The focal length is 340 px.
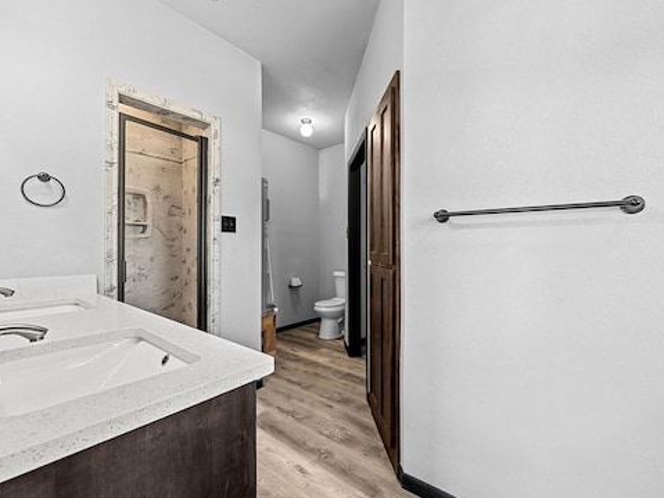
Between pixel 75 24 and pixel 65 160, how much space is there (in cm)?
71

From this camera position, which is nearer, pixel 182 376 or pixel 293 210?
pixel 182 376

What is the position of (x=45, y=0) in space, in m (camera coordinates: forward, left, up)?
(1.62, 1.39, 1.20)

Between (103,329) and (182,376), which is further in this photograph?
(103,329)

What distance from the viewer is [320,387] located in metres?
2.56

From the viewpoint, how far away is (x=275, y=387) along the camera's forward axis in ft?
8.33

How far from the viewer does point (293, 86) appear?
3103 mm

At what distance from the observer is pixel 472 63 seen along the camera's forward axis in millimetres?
1324

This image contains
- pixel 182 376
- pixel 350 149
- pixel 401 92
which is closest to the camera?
pixel 182 376

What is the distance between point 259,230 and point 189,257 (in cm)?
56

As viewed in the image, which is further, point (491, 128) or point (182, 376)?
point (491, 128)

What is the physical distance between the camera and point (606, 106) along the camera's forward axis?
1.02m

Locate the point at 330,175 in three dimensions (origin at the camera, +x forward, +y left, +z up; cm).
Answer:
(462, 2, 101)

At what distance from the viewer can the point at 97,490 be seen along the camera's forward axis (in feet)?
1.77

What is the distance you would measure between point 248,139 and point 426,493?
2432 mm

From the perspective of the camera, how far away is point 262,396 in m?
2.40

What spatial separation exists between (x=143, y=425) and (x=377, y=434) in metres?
1.68

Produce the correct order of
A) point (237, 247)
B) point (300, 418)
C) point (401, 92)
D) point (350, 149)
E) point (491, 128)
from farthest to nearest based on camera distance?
point (350, 149), point (237, 247), point (300, 418), point (401, 92), point (491, 128)

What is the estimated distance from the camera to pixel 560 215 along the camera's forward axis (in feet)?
3.63

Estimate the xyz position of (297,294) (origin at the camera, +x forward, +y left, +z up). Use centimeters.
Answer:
(441, 45, -59)

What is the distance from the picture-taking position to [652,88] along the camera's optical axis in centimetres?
95

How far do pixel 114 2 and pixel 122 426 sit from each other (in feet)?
7.51

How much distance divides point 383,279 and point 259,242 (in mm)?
1162
